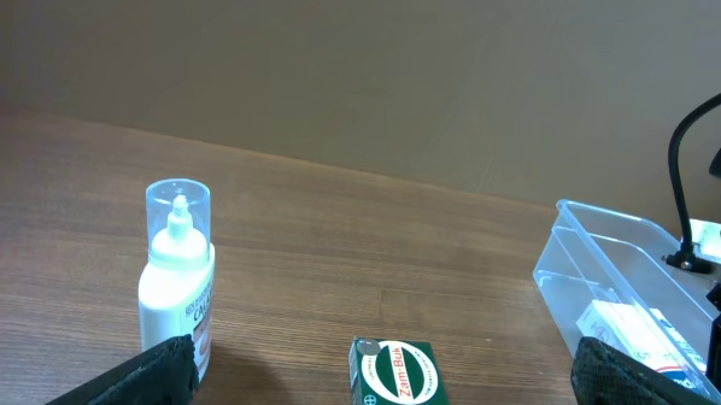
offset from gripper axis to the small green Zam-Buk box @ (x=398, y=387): right 0.8 centimetres, then down 14.3 centimetres
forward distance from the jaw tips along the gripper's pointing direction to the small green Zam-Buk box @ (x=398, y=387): 11.3 centimetres
